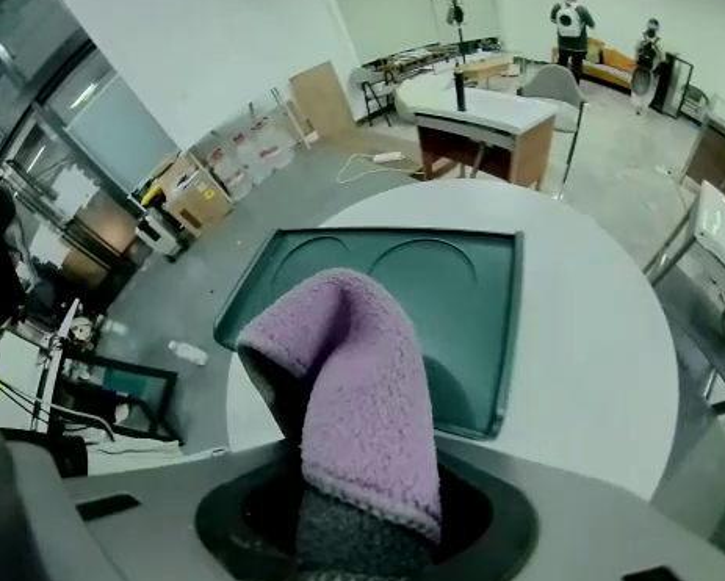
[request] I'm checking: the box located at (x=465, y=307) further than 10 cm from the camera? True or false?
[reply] true
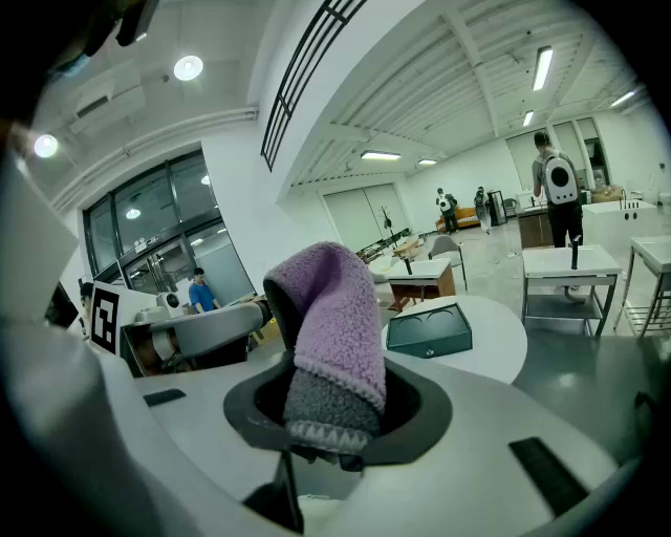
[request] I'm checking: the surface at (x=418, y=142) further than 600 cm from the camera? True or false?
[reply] false
